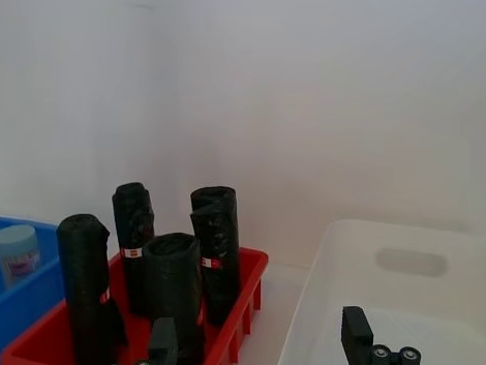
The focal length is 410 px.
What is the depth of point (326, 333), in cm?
44.9
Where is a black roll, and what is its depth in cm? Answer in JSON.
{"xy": [213, 203], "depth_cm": 40.6}
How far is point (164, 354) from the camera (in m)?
0.147
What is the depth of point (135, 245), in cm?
44.6
